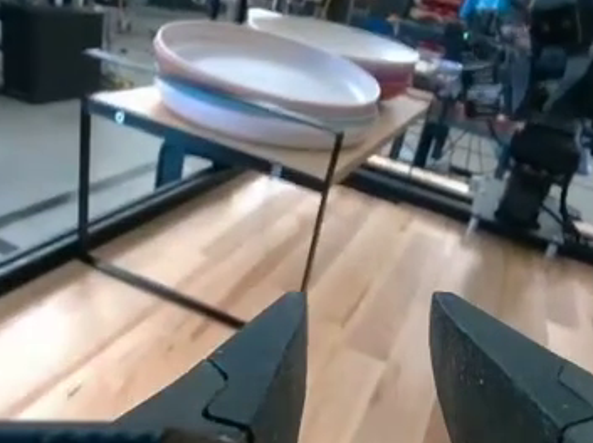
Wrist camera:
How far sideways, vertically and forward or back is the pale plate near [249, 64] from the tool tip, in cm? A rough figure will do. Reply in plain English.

Approximately 8 cm to the left, 2 cm up and 41 cm forward.

